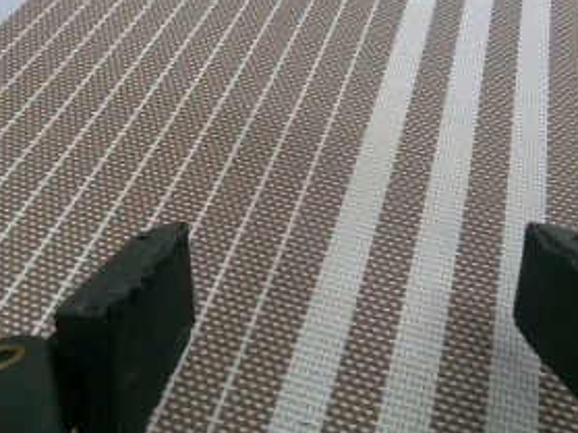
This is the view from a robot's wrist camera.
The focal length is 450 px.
How far from the camera would you say the striped mat at 394,131 is, in centimeters?

approximately 14.5 cm

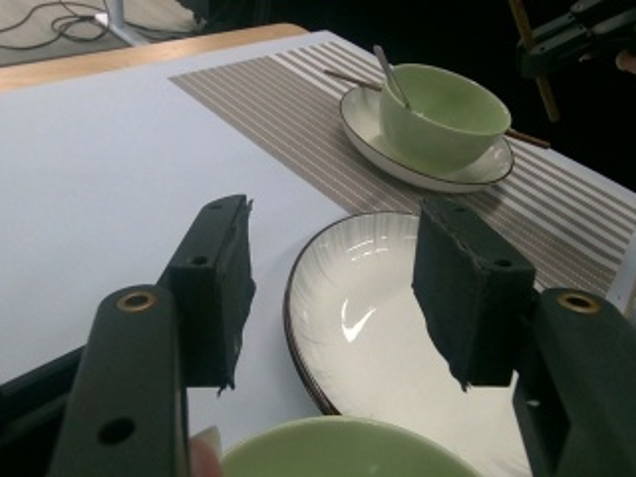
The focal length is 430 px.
How far from the camera would you say the white plate at 372,328 is, in centimeters?

approximately 26.8 cm

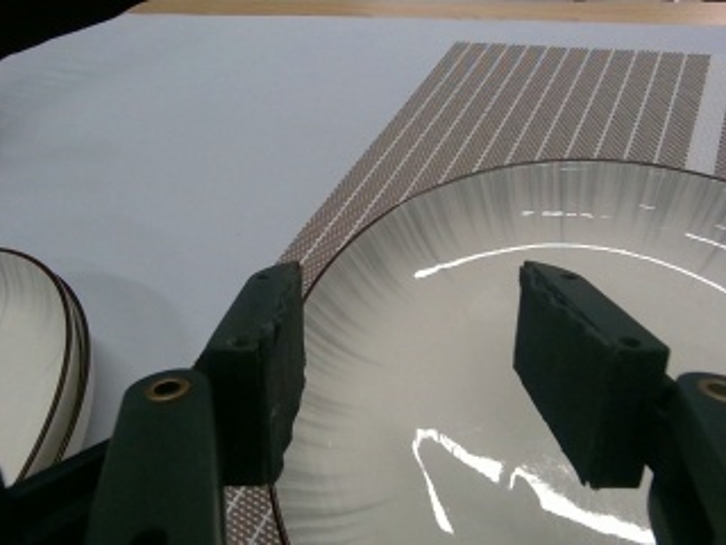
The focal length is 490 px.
How far from the camera would you say the plate at 615,262 is, in centimeters?

approximately 18.0 cm

